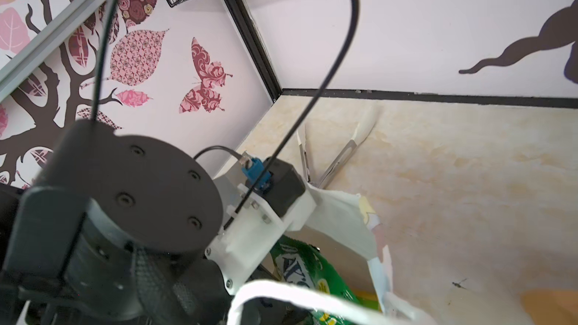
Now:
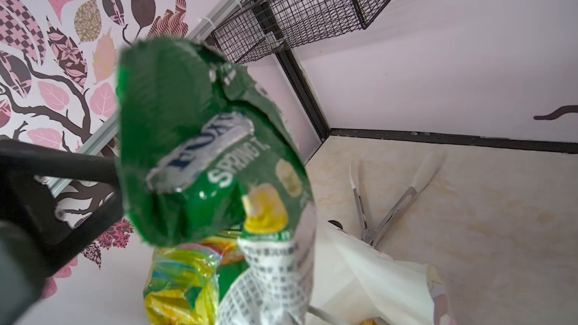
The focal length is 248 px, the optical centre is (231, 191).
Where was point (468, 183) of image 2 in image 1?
[401, 135]
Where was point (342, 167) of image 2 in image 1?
[291, 126]
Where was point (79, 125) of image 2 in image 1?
out of view
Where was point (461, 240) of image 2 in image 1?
[392, 187]
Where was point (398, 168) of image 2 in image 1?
[342, 124]
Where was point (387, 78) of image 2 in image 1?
[335, 30]
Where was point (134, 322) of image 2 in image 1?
hidden
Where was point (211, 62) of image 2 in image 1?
moved
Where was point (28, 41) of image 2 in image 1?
out of view
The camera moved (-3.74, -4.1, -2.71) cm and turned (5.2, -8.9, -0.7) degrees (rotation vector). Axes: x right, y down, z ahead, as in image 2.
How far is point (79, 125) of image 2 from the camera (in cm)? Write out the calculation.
In image 1: out of view, so can't triangulate
Estimated depth ≈ 53.5 cm
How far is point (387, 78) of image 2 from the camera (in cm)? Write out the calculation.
In image 1: (335, 30)
Lens distortion: small, but non-square pixels can throw off triangulation
Estimated depth ≈ 55.9 cm
